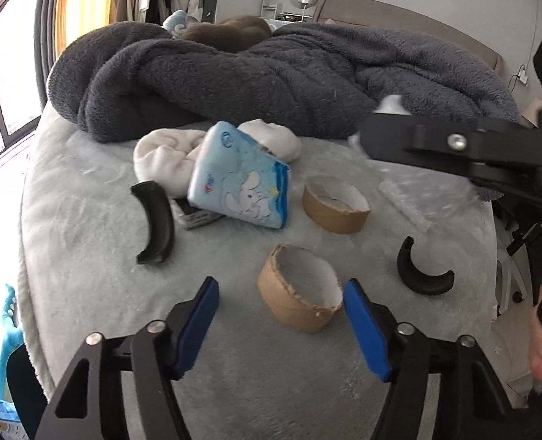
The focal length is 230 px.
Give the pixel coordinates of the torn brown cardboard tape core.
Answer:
(299, 296)

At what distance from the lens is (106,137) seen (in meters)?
0.234

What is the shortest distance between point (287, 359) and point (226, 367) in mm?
31

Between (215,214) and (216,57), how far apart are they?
21.8cm

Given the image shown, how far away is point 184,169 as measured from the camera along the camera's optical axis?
14.0cm

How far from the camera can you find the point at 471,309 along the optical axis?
0.127m

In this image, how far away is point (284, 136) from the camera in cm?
21.6

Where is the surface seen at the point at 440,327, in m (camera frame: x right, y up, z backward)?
(0.116, -0.074, -0.116)

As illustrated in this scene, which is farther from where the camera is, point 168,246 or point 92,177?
point 92,177

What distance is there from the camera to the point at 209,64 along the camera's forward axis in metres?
0.227

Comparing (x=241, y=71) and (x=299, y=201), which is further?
(x=241, y=71)

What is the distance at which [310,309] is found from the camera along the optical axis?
102 millimetres

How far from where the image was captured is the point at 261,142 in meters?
0.202

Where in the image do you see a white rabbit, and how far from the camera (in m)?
(240,182), 0.153 m

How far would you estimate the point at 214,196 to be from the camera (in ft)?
0.434

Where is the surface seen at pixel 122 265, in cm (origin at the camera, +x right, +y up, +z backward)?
(-9.5, -2.9, -12.6)

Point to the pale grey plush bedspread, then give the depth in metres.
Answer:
(91, 243), 0.133 metres

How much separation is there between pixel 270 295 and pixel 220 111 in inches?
9.34

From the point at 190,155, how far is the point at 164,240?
5.9 centimetres

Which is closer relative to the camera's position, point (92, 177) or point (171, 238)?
point (171, 238)
